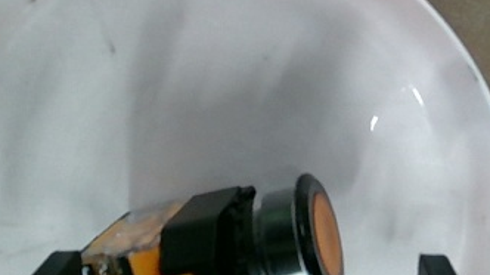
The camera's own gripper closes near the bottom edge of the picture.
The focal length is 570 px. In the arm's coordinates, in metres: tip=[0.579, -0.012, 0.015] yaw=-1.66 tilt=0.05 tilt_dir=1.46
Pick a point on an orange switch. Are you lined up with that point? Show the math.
Orange switch: pixel (225, 255)
Going straight down, the gripper lands at: (256, 268)
Gap right in the picture: about -0.007 m
Gap up in the picture: about 0.009 m
Picture right, in the arm's axes = (cos(yaw), sin(yaw)) = (cos(-1.66), sin(-1.66)) = (-0.089, -0.996)
Picture up, in the arm's axes = (-sin(yaw), cos(yaw)) = (0.996, -0.089)
Move = gap right * picture right + gap up * picture up = -0.007 * (-0.089, -0.996) + 0.009 * (0.996, -0.089) = (0.010, 0.006) m
New position = tip + move = (0.579, -0.012) + (0.010, 0.006) = (0.589, -0.006) m
Length of the move = sqrt(0.010^2 + 0.006^2) = 0.012 m
Lined up (within 0.02 m)? 0.012 < 0.02, so yes
